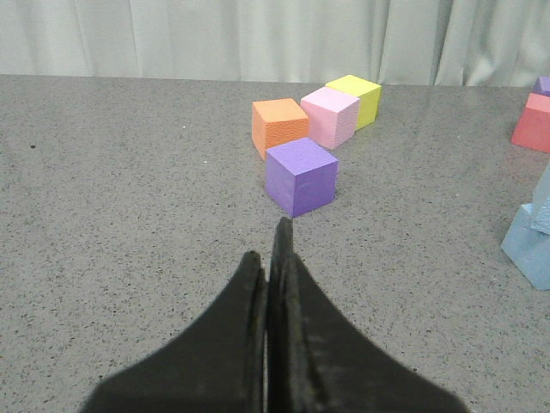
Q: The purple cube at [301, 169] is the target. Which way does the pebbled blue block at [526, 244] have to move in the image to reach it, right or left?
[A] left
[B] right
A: A
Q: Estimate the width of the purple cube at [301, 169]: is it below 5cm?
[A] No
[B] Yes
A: A
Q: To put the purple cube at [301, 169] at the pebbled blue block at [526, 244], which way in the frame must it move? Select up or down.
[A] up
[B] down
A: B
